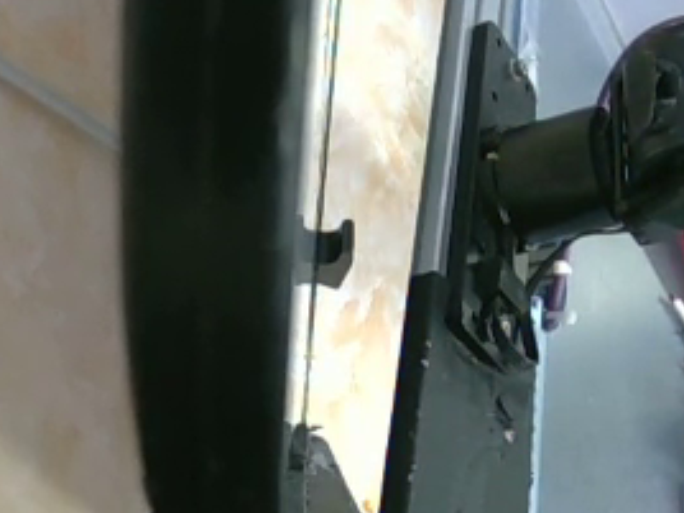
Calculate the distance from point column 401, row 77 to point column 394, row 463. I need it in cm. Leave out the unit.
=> 18.6
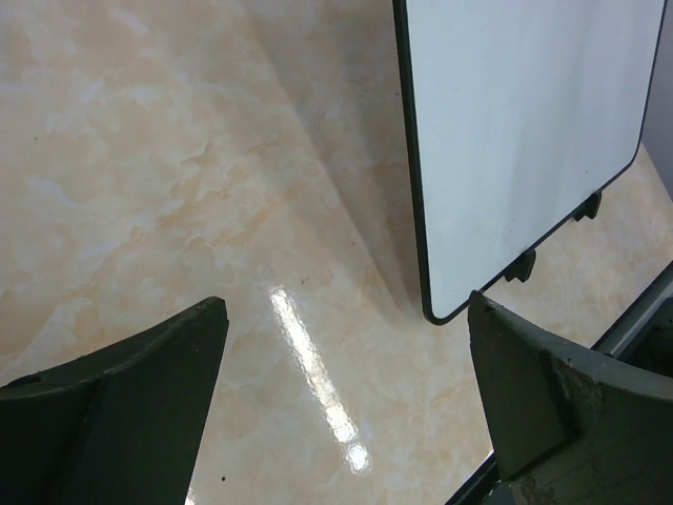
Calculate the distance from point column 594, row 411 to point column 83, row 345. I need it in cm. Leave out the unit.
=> 24.2
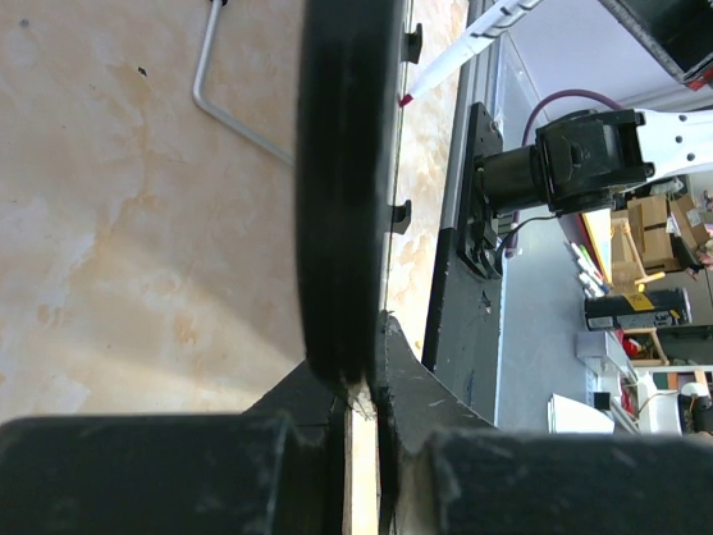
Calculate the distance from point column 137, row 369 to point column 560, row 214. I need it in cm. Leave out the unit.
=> 39.9
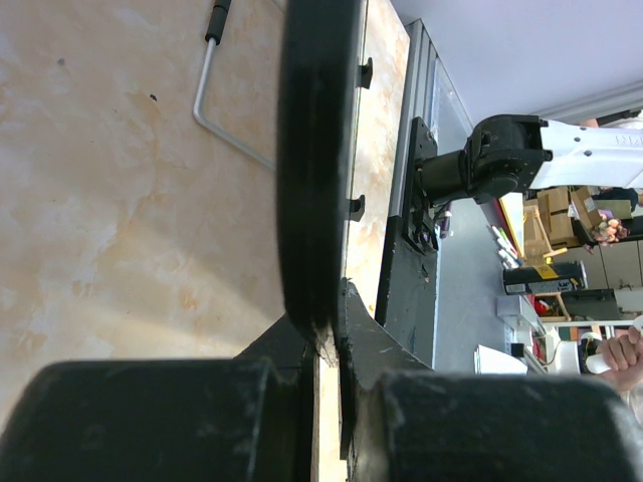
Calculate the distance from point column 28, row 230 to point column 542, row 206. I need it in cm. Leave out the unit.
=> 424.1
